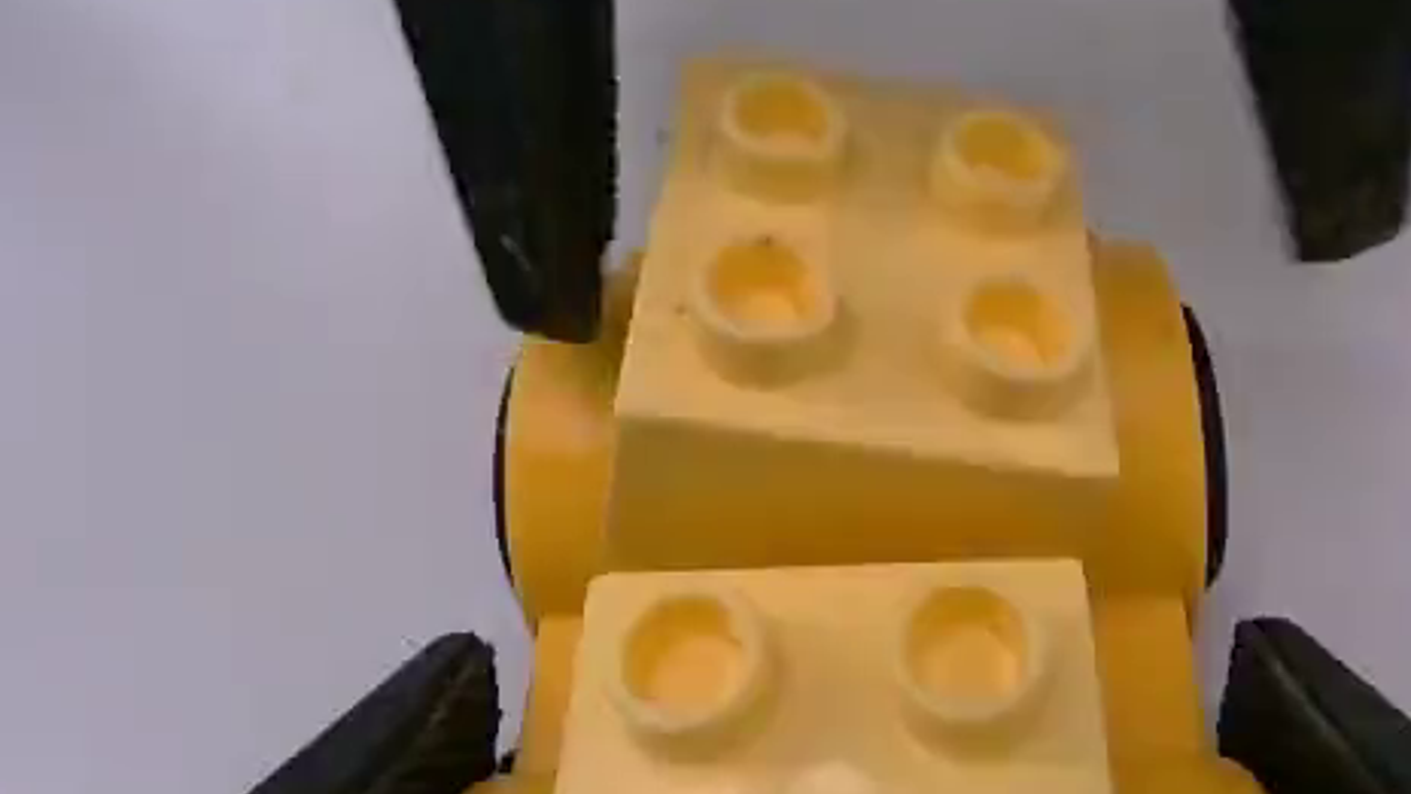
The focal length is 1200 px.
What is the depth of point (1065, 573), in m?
0.075
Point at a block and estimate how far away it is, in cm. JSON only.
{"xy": [834, 771], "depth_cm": 6.8}
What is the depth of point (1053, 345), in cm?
8.6
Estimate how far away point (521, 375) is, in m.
0.096
